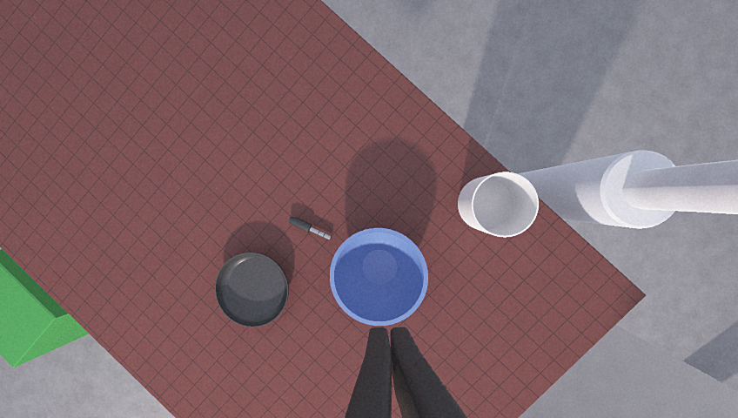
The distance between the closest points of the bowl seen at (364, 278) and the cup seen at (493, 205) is 2.6 in.
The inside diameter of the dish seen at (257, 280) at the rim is 3.7 in.
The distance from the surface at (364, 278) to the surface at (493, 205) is 7.3 in.
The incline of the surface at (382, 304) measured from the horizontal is 57°.
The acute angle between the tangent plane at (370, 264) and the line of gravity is 90°.
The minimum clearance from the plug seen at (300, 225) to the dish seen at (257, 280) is 1.9 in.
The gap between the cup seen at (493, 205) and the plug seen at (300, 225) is 6.4 in.
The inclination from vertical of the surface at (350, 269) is 40°.
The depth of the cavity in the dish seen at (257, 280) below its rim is 0.6 in.
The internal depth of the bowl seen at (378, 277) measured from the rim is 1.9 in.
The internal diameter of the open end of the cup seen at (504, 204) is 2.5 in.
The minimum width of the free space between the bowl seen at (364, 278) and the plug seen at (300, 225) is 1.2 in.
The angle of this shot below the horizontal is 86°.
